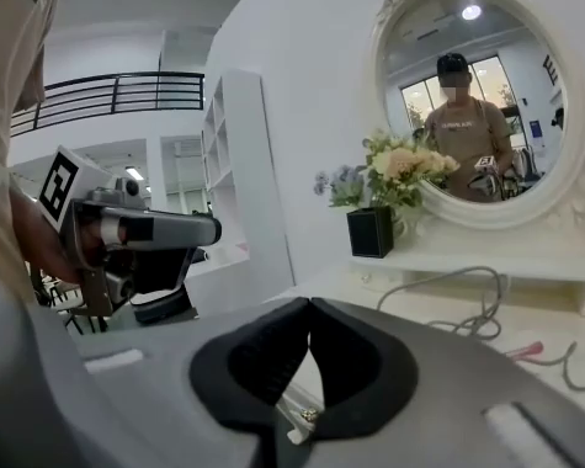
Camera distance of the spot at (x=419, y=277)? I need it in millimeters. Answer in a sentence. The camera is 391 mm from the spot at (x=419, y=277).
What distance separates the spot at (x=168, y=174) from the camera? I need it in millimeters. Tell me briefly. Approximately 3524 mm.
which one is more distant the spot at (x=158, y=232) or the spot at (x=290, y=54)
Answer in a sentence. The spot at (x=290, y=54) is deeper.
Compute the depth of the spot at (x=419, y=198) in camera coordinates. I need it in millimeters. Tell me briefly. Approximately 357 mm.
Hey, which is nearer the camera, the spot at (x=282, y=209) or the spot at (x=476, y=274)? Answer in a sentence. I'd say the spot at (x=476, y=274).
